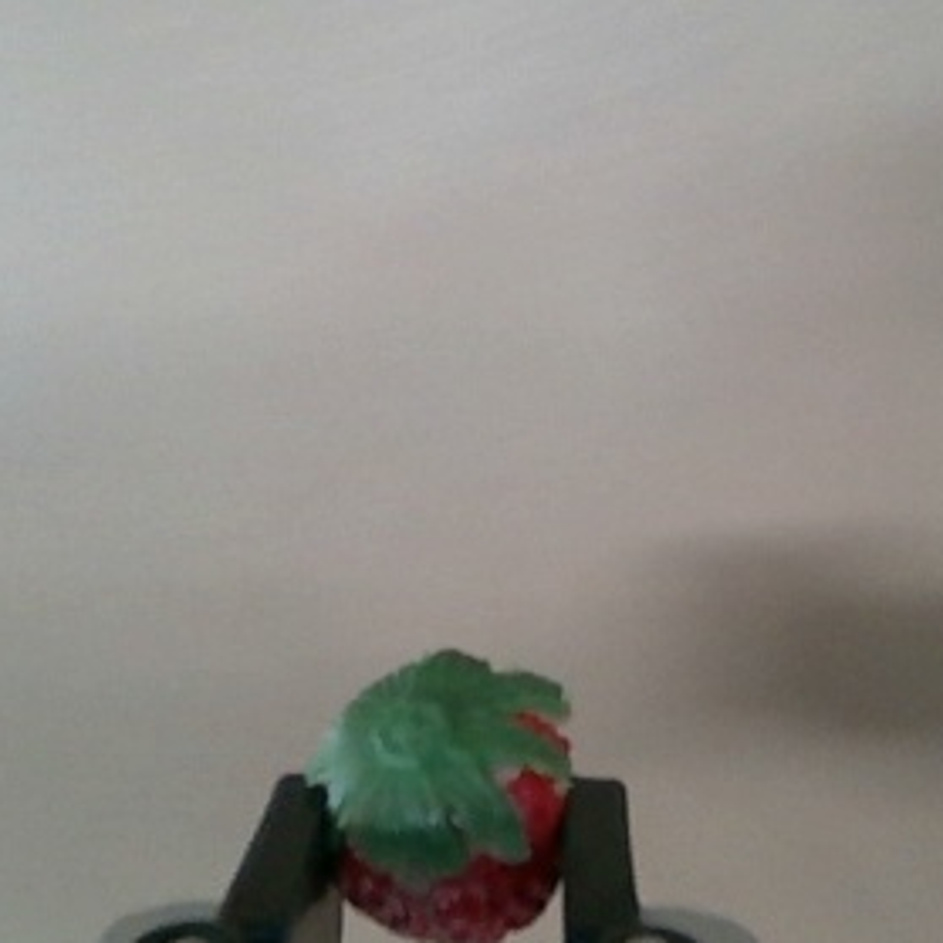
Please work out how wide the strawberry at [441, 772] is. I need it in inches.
around 1.1 inches
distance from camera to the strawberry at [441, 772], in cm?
around 14.2 centimetres
